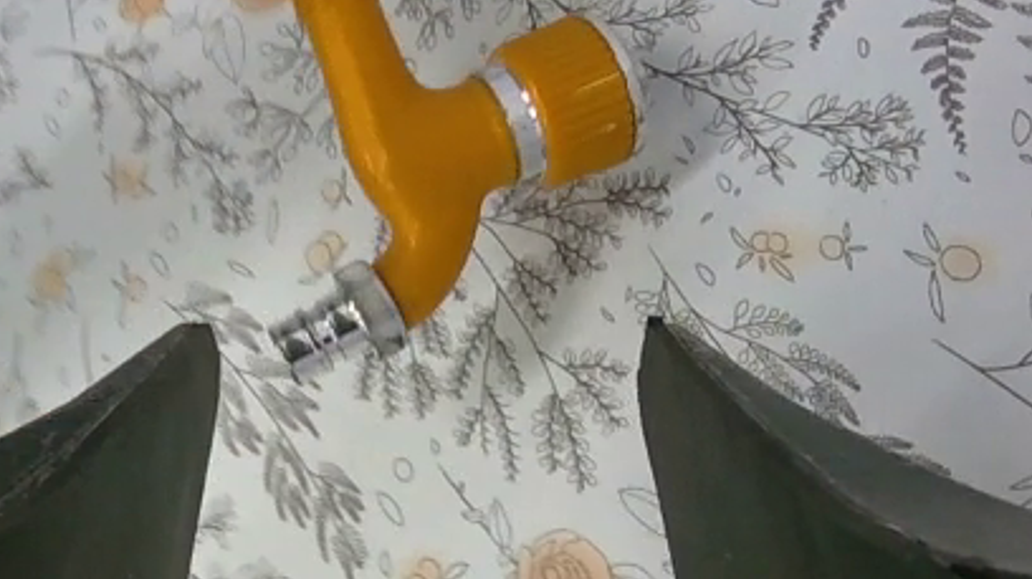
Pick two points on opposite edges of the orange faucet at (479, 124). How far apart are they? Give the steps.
Real span: about 6.8 cm
Edge pixels: (339, 127), (637, 121)
Apparent span = sqrt((637 - 339)^2 + (127 - 121)^2) = 298 px
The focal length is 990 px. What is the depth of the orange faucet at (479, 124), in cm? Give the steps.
Depth = focal length * real span / apparent span = 990 * 6.8 / 298 = 22.6 cm
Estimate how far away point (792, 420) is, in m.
0.104
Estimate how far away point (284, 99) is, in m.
0.319
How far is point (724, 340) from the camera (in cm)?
24.3
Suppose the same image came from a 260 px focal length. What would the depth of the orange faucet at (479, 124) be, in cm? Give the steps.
Depth = focal length * real span / apparent span = 260 * 6.8 / 298 = 5.9 cm
